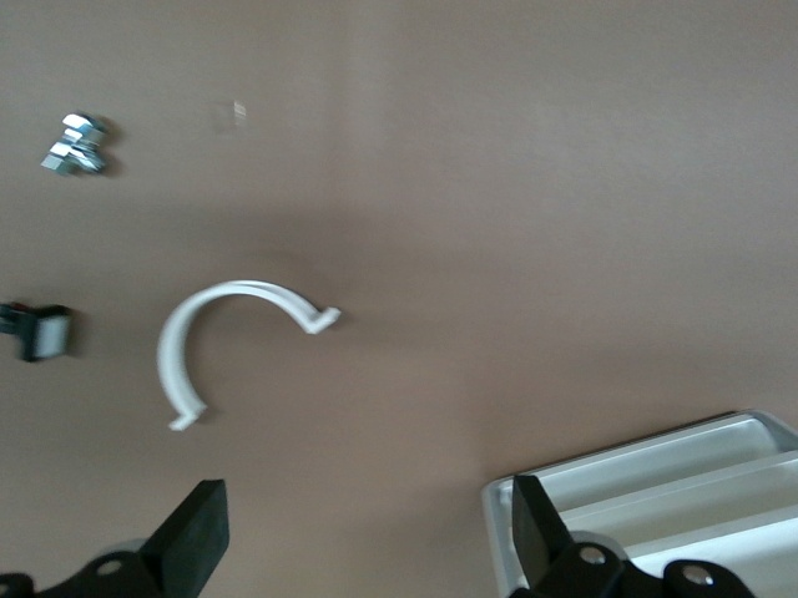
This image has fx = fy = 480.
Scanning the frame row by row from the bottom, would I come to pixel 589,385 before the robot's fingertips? no
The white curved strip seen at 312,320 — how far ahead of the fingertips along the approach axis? ~11.1 in
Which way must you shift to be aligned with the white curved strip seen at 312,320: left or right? left
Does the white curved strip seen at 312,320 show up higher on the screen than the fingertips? yes
